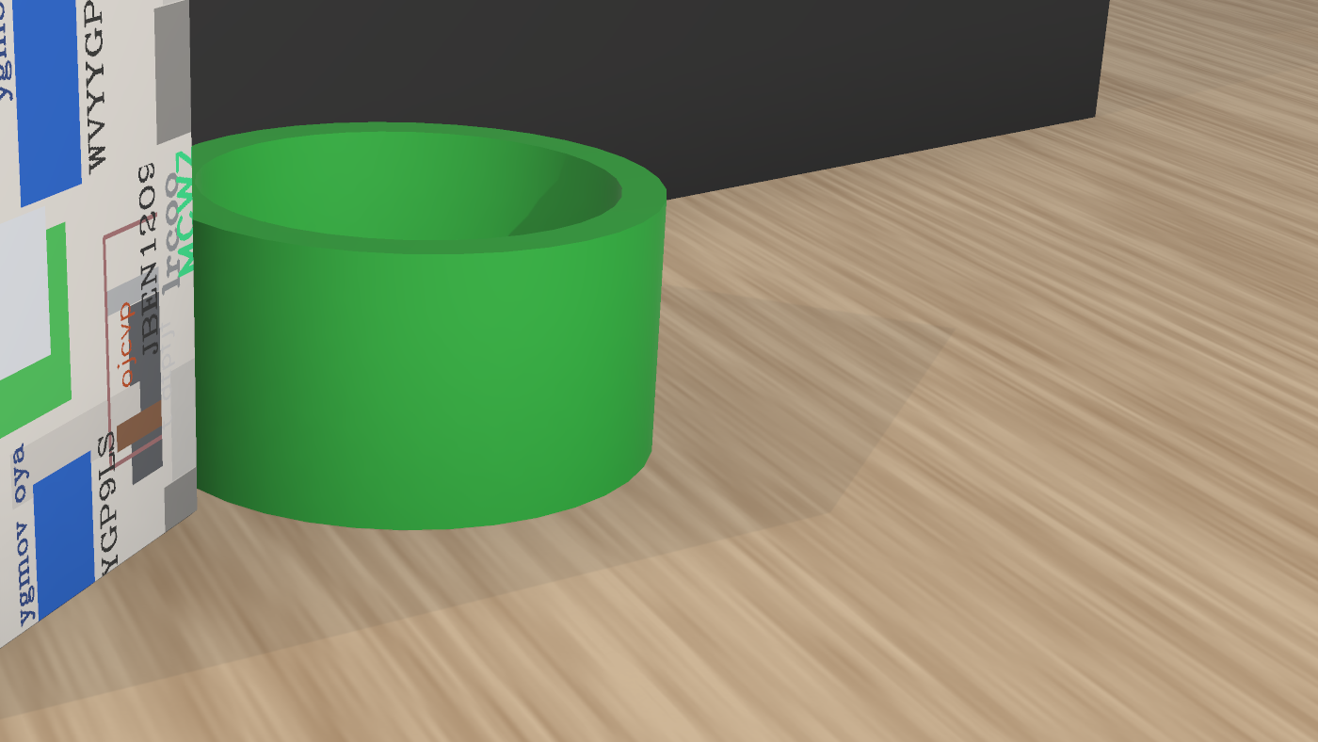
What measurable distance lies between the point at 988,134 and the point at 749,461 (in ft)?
0.96

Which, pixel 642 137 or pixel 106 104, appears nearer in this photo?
pixel 106 104

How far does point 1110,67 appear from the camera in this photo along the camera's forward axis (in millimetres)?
785

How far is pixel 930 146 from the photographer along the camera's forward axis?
25.44 inches

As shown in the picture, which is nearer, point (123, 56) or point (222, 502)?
point (123, 56)

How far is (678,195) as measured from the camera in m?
0.58

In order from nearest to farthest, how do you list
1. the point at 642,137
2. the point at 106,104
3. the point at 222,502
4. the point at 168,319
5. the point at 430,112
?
the point at 106,104 → the point at 168,319 → the point at 222,502 → the point at 430,112 → the point at 642,137

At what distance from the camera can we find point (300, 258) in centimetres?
34.8

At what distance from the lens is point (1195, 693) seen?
322 millimetres

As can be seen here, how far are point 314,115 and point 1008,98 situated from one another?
0.852 ft

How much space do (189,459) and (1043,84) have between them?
0.39 m

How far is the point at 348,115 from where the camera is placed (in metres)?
0.49

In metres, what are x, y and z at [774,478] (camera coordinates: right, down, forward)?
(0.021, 0.020, 0.393)

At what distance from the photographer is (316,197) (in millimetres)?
422

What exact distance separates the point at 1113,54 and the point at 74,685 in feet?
1.93

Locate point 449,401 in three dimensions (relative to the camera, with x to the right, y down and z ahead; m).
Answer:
(-0.034, 0.005, 0.356)

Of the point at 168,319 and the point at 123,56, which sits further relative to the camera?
the point at 168,319

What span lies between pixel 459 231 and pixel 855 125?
215 mm

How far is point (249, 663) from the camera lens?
0.31m

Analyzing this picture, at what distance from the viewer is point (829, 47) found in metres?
0.60

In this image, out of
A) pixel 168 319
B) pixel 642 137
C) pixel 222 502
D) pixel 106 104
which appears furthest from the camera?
pixel 642 137

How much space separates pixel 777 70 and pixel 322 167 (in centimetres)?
19.9

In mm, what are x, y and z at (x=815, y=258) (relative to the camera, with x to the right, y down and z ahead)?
(38, -27, 529)
